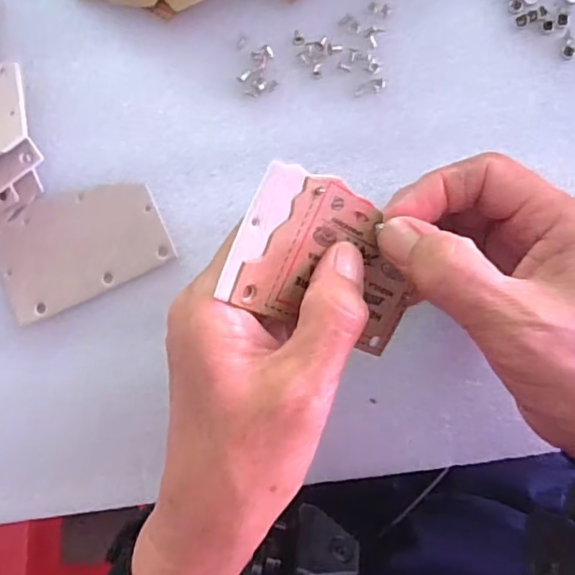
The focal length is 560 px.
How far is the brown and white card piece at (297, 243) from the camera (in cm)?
21.4
